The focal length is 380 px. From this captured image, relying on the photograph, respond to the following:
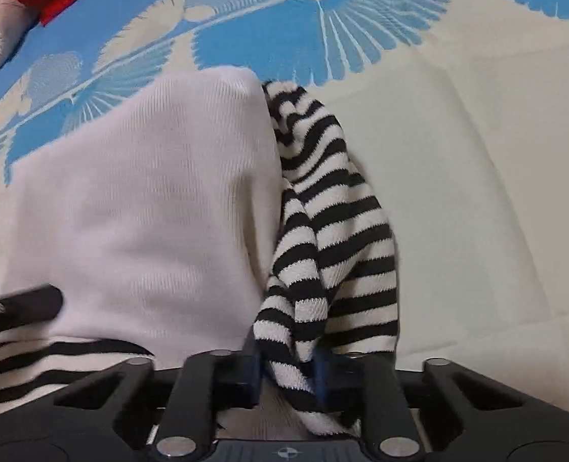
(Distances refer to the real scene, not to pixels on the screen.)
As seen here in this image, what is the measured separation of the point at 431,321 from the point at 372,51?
0.196 metres

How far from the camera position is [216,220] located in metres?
0.143

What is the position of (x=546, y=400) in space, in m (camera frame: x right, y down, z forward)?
(0.117, 0.074, 0.127)

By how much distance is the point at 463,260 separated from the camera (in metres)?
0.169

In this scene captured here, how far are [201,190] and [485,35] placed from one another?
0.240 meters

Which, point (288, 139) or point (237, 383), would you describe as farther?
point (288, 139)

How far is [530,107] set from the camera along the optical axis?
0.628 ft

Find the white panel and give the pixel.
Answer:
[150, 212]

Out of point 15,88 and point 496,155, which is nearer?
point 496,155

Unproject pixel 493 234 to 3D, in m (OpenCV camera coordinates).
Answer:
(0.104, 0.001, 0.169)

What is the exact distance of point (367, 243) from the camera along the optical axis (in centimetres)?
15.8

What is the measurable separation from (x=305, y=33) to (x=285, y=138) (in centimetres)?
18.2

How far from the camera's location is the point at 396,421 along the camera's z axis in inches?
2.45

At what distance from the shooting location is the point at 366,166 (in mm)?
208

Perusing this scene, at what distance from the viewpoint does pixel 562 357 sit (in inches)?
5.22

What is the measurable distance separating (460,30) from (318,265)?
227 mm

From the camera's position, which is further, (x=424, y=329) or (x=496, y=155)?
(x=496, y=155)

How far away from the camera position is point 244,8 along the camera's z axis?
0.343 metres
